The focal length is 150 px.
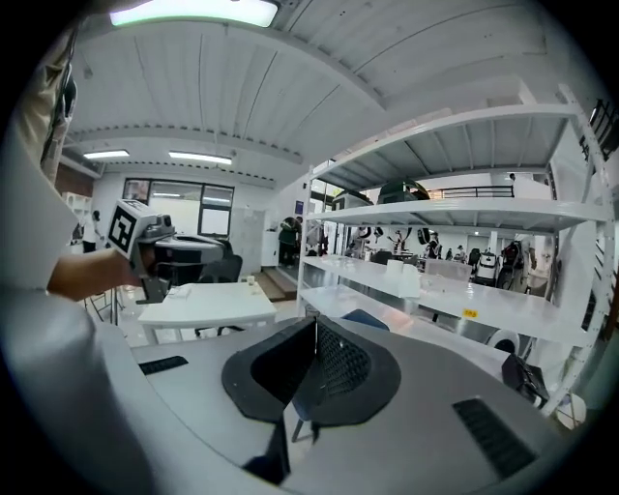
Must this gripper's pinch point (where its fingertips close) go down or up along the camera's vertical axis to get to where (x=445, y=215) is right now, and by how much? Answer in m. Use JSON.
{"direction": "up", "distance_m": 0.238}

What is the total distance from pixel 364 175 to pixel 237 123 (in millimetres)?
2238

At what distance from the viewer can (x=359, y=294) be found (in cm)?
157.6

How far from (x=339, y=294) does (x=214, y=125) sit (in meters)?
3.234

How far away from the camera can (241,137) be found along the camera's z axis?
7.143ft

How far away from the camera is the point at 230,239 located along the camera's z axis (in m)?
3.764

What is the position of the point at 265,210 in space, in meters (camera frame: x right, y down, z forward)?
(-1.500, -1.105, 4.187)

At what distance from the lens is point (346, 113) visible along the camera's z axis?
60.86 inches

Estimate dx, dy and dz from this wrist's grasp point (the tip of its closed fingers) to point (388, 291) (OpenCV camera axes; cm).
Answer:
(39.5, 18.5, 60.7)

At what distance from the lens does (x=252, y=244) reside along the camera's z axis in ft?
13.457

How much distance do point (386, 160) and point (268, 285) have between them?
320.4 centimetres

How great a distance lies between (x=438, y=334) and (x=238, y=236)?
4.462 metres

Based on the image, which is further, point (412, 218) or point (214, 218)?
point (214, 218)

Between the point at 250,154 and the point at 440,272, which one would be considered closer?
the point at 440,272

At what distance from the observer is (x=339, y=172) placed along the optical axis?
4.309 ft

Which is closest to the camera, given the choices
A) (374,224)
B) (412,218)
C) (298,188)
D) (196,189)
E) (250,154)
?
(412,218)

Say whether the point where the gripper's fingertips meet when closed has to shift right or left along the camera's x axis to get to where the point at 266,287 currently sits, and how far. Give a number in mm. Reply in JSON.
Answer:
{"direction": "left", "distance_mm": 1093}

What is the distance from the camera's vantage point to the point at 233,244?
12.532ft

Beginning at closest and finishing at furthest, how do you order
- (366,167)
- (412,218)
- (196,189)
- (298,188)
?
(412,218) < (366,167) < (196,189) < (298,188)

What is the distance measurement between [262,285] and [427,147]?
3.541 meters

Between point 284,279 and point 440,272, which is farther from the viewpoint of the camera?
point 284,279

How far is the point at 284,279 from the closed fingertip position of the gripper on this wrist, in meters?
3.535

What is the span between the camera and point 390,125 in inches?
52.27

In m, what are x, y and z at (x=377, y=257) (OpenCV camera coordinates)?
(1.212, 0.208, 2.712)

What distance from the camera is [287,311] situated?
2.363 meters

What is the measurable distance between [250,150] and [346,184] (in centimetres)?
206.4

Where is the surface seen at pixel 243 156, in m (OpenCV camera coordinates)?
(-1.694, -2.135, 2.900)
